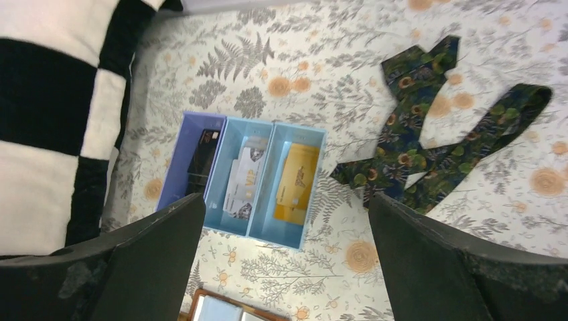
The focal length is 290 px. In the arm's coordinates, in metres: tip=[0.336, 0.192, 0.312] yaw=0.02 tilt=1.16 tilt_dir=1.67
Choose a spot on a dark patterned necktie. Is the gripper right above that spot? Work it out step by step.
Dark patterned necktie: at (414, 69)
Going straight down, the gripper lands at: (326, 229)
Offset right in the picture ≈ 0.147 m
Offset up in the picture ≈ 0.232 m
Picture right, in the arm's axes = (cos(yaw), sin(yaw)) = (cos(0.02), sin(0.02)) = (1.000, 0.020)
Picture up, in the arm's axes = (-sin(yaw), cos(yaw)) = (-0.020, 1.000)
Move = offset right × picture right + offset up × picture up = 0.147 × (1.000, 0.020) + 0.232 × (-0.020, 1.000) = (0.142, 0.235) m
Goal = tip + move = (0.336, 0.192) + (0.142, 0.235) = (0.478, 0.427) m
Distance to move = √(0.142² + 0.235²) = 0.275 m
Lined up (within 0.02 m)? 0.275 ≥ 0.02, so no
